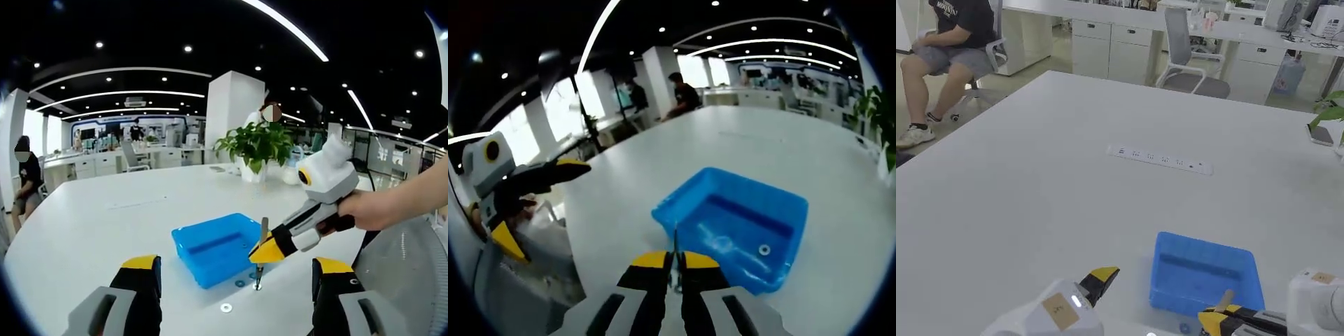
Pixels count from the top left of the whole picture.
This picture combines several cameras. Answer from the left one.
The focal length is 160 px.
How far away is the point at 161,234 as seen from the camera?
34.9 cm

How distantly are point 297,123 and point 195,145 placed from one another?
3.229 metres

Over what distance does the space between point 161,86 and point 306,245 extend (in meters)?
5.053

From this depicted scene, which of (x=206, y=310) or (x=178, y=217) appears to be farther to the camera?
(x=178, y=217)

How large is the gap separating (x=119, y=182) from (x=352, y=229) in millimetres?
1043

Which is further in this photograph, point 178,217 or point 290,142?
point 290,142

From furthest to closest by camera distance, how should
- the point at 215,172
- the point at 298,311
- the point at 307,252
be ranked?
the point at 215,172
the point at 307,252
the point at 298,311

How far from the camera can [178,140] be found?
132.64 inches

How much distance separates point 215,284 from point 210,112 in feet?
11.980

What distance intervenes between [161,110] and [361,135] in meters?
6.767

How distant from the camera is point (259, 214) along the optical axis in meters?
0.472

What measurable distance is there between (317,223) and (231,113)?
10.098 ft

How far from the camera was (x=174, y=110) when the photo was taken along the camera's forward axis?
5.137 m

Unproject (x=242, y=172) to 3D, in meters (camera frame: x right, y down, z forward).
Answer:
(0.102, 0.025, 0.874)

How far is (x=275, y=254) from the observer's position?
6.87 inches

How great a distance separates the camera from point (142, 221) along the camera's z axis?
1.304ft

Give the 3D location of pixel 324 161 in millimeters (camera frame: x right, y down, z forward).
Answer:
(123, -11, 170)

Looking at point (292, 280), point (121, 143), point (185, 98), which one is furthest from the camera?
point (185, 98)

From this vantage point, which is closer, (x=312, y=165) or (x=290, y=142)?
(x=312, y=165)

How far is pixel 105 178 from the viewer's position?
81.7cm

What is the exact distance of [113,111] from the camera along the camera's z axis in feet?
14.353

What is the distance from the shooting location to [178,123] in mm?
5237

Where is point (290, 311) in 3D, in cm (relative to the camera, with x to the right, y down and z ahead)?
(9.1, 20.5, 14.6)
